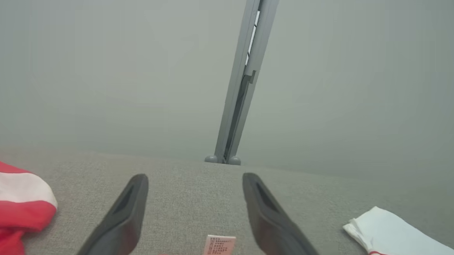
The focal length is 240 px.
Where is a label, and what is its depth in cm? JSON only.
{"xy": [219, 247], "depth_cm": 22.6}
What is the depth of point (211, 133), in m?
0.710
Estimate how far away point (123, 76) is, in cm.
62.2
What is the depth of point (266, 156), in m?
0.760
